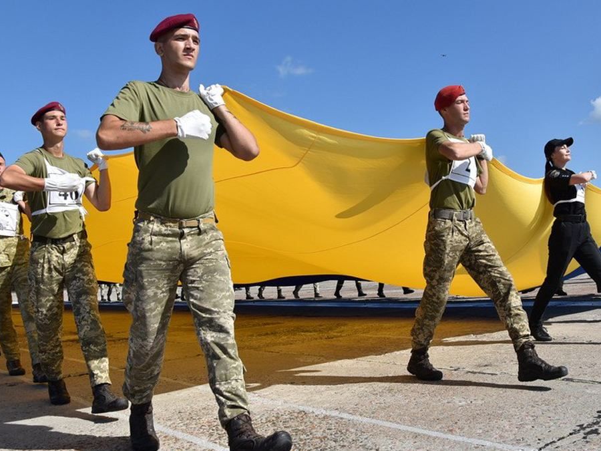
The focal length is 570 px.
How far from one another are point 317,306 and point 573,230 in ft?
22.9

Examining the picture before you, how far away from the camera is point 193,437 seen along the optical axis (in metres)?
2.82

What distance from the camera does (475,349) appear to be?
487 cm

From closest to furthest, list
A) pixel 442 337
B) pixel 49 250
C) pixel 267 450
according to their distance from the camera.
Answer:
pixel 267 450 < pixel 49 250 < pixel 442 337

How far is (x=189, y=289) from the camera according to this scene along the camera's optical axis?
2530mm

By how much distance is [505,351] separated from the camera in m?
4.61

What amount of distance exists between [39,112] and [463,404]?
330 centimetres

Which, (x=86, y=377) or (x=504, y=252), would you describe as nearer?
(x=86, y=377)

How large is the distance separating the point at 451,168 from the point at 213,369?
223 centimetres

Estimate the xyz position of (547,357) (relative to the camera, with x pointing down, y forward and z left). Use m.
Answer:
(1.02, 4.29, -1.91)

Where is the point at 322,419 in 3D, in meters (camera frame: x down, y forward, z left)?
(1.02, 2.98, -0.11)

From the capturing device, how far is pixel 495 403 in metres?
3.05

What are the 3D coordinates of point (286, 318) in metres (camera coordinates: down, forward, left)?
(1.51, 9.29, 0.22)

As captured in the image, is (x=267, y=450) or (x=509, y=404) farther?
(x=509, y=404)

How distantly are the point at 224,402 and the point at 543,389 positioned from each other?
78.3 inches

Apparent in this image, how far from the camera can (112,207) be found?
24.8ft

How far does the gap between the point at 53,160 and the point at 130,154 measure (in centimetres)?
215

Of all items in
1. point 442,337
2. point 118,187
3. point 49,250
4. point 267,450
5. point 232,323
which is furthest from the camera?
point 118,187

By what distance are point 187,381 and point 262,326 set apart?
3993 millimetres

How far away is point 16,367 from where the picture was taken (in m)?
5.07

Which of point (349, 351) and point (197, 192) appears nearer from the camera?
point (197, 192)

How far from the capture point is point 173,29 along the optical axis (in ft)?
8.63

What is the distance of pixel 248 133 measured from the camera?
2707 millimetres
